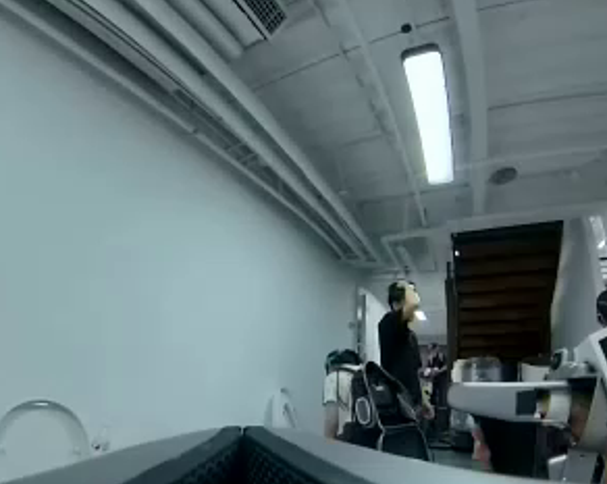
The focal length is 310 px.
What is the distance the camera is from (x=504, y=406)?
22.2 cm

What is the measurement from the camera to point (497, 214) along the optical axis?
3.033 meters

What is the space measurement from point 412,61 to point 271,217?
1614 millimetres

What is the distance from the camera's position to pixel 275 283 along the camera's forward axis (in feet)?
8.403

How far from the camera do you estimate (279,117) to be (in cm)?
229.5

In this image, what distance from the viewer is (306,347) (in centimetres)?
287.3

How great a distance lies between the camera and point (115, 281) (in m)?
1.272

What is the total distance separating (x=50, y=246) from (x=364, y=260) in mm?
3476

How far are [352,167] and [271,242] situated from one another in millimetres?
988

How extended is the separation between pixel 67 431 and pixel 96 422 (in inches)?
13.60

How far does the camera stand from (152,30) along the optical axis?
1257 millimetres

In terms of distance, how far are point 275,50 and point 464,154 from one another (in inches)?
66.12

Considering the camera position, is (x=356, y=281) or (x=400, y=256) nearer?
(x=400, y=256)

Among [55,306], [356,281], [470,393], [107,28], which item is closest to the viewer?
[470,393]

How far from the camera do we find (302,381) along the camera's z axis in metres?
2.714

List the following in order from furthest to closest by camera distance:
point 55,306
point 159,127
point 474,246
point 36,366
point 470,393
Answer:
1. point 474,246
2. point 159,127
3. point 55,306
4. point 36,366
5. point 470,393

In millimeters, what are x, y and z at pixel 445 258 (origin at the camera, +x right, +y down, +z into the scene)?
(1851, 189, 4049)

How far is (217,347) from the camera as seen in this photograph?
1.807 metres

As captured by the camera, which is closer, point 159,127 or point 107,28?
point 107,28

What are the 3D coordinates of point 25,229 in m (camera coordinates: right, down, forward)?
(-1.071, -0.079, 0.941)

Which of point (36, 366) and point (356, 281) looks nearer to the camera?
point (36, 366)

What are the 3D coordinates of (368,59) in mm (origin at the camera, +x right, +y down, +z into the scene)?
(369, -966, 1598)

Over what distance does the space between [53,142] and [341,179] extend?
7.847 ft
